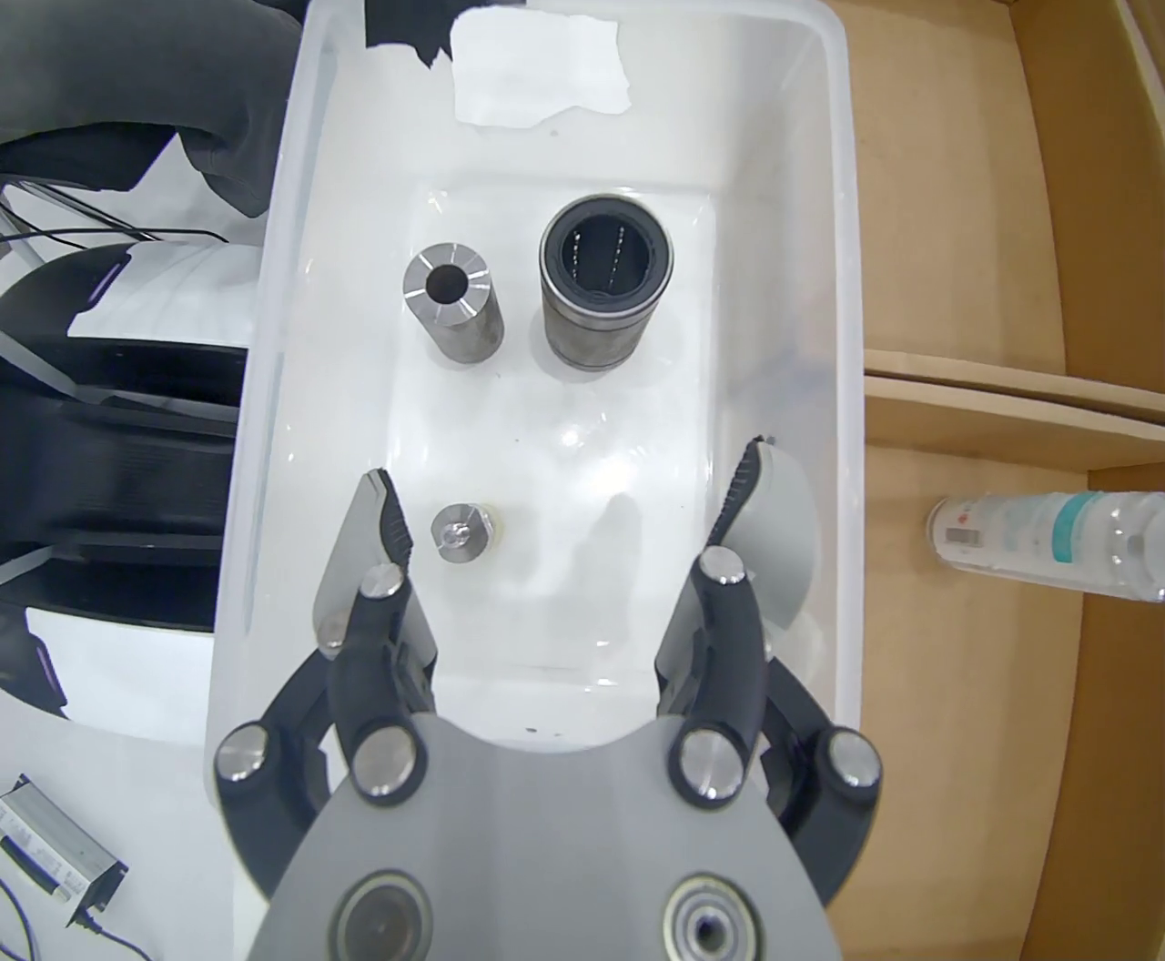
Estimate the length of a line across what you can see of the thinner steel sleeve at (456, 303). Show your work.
Actual size ≈ 3.4 cm
Edge pixels: (419, 322), (492, 285)
Size in the image = sqrt((492 - 419)^2 + (322 - 285)^2) = 82 px
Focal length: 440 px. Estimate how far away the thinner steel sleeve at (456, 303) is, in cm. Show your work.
Distance = focal length * actual size / size in the image = 440 * 3.4 / 82 = 18.2 cm
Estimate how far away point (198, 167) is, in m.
0.404
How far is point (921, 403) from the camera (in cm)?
16.2
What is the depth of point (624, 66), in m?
0.172
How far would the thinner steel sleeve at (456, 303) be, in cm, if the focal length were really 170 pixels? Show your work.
Distance = focal length * actual size / size in the image = 170 * 3.4 / 82 = 7.0 cm
